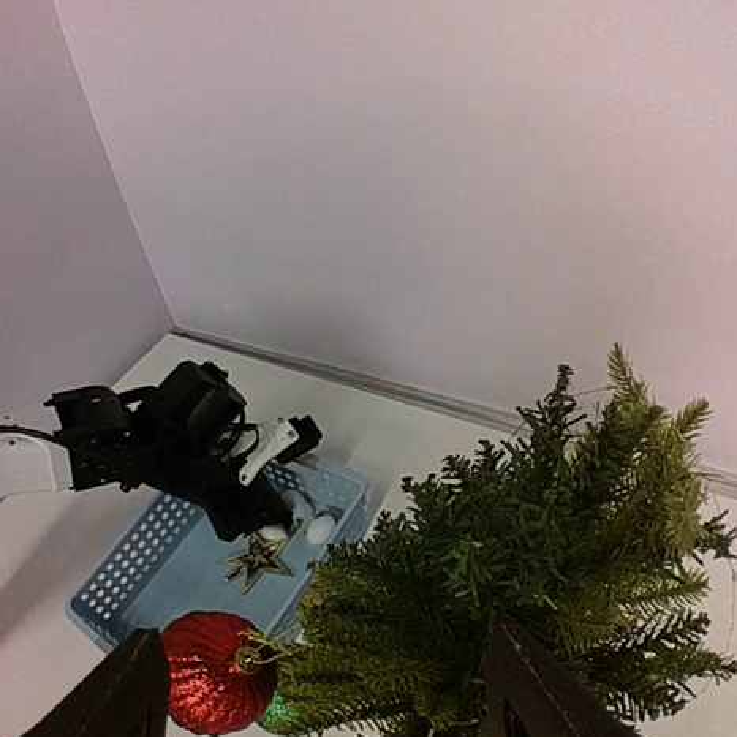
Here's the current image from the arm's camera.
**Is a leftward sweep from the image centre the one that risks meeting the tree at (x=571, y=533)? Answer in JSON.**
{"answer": "no"}

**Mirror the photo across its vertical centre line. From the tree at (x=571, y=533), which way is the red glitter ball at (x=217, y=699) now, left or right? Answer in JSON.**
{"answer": "right"}

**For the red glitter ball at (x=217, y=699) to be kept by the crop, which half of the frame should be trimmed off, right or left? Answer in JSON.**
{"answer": "right"}

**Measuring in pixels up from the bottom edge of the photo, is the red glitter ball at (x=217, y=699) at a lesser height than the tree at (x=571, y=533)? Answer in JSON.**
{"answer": "yes"}

